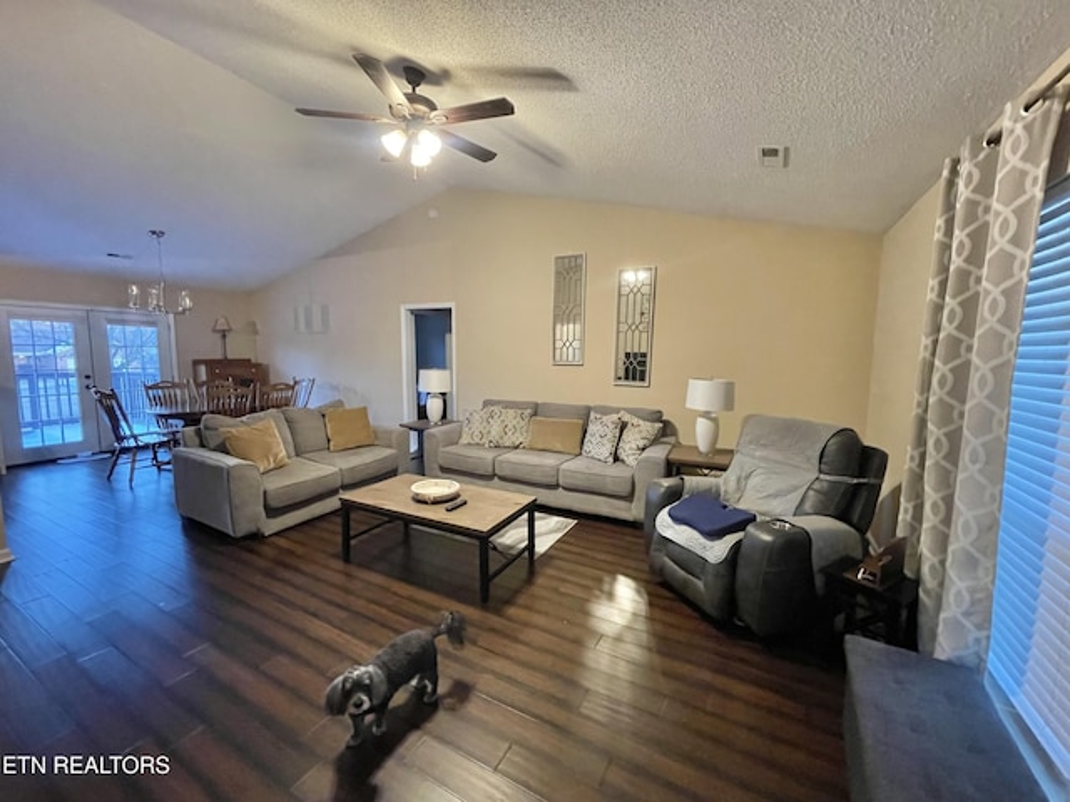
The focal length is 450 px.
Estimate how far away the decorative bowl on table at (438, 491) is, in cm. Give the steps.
Edge pixels: (410, 491), (460, 491)
Physical size ≈ 32.2 cm
Size in pixels = 460 - 410 = 50 px
Depth = focal length * physical size / size in pixels = 450 * 32.2 / 50 = 289.8 cm
